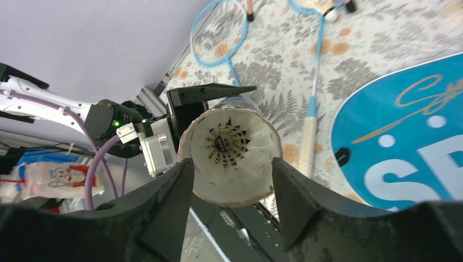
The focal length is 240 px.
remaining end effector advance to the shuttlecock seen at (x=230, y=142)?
0.021 meters
